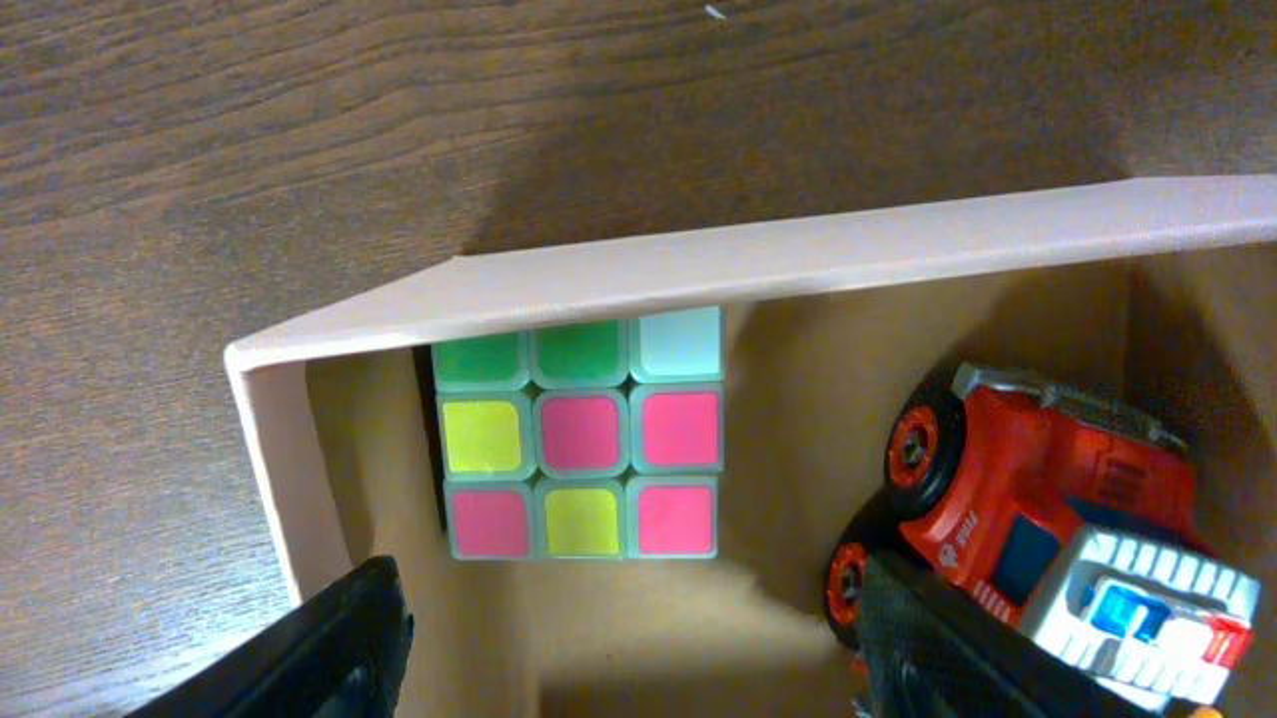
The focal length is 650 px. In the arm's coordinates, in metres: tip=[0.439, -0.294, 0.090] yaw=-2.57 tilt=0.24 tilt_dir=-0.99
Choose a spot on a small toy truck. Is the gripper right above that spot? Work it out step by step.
Small toy truck: at (1040, 487)
Going straight down, the gripper lands at: (636, 495)
Error right in the image ≈ 0.087 m
Error up in the image ≈ -0.003 m
Image right, in the arm's axes = (cos(yaw), sin(yaw)) = (cos(-2.57), sin(-2.57)) = (-0.841, -0.541)
Image up, in the arm's axes = (-sin(yaw), cos(yaw)) = (0.541, -0.841)
Move = error right × image right + error up × image up = 0.087 × (-0.841, -0.541) + (-0.003) × (0.541, -0.841) = (-0.075, -0.045) m
New position = tip + move = (0.439, -0.294) + (-0.075, -0.045) = (0.364, -0.339) m
Distance to move = √((-0.075)² + (-0.045)²) = 0.087 m
Lined up (within 0.02 m)? 0.087 ≥ 0.02, so no
